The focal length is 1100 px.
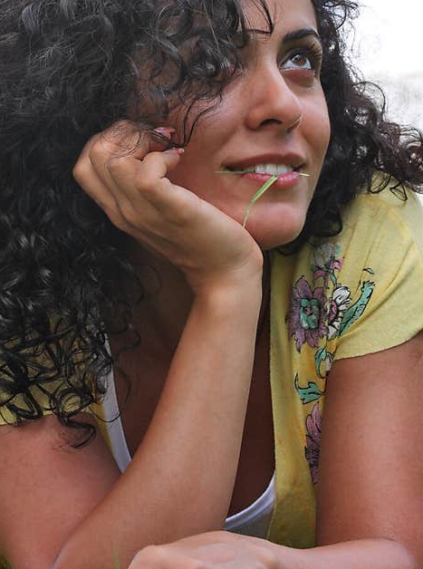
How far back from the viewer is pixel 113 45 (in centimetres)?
261

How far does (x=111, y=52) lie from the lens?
2.60 metres

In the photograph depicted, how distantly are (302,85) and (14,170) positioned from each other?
29.4 inches

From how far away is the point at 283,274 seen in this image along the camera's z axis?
2.93 metres

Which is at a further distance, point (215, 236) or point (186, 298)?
point (186, 298)

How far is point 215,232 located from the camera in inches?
95.4

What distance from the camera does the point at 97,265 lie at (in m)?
2.75

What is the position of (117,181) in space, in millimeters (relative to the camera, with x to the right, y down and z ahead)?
(-216, -236, 2514)

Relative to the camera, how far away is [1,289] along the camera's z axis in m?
2.63

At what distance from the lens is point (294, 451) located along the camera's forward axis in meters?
2.82

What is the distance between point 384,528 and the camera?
2.46 m

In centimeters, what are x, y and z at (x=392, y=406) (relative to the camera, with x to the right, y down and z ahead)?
(42, 28, 257)

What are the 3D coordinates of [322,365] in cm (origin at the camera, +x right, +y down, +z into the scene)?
(27, 20, 274)

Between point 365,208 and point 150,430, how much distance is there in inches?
37.0

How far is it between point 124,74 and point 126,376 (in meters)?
0.74

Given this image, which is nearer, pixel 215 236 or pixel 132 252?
pixel 215 236

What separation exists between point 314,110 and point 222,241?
0.44 m

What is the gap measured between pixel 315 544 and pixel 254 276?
73cm

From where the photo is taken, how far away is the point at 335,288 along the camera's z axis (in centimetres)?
279

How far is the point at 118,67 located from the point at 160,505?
104 centimetres
